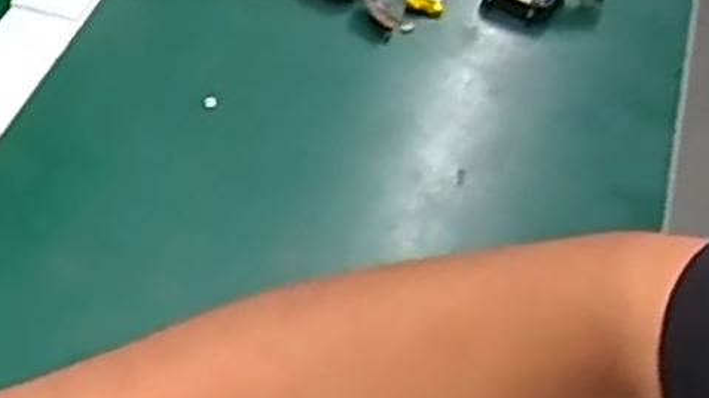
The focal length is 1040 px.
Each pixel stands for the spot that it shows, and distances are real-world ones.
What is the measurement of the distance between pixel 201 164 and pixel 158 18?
0.095m

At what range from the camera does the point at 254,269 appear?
1.450 feet

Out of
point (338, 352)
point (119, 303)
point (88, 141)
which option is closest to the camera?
point (338, 352)

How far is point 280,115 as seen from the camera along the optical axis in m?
0.497

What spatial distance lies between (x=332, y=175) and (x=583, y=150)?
0.399 ft

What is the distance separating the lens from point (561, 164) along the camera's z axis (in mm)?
496

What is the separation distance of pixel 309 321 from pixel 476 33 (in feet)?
0.814

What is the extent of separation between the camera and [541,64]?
21.02 inches

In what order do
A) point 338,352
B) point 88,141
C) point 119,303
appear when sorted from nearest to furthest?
point 338,352
point 119,303
point 88,141

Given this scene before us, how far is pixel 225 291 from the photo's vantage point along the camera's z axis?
435mm

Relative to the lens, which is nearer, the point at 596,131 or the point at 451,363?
the point at 451,363

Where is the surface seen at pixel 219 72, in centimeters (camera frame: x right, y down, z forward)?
(-6.6, -6.2, 50.3)

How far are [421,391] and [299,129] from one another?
19.2cm

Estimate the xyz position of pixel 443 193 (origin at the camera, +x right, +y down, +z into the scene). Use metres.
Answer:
(0.040, -0.002, 0.477)

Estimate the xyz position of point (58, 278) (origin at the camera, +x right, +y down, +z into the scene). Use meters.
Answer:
(-0.124, 0.033, 0.429)

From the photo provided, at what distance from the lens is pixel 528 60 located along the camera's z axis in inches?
21.01

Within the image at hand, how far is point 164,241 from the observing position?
44.5 cm

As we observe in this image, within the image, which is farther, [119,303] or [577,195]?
[577,195]

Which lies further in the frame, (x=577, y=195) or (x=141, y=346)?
(x=577, y=195)

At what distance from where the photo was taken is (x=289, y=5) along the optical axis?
544mm

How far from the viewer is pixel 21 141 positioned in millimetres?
473

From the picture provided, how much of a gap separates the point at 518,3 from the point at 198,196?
0.203m

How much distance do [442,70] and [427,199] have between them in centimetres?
8.3
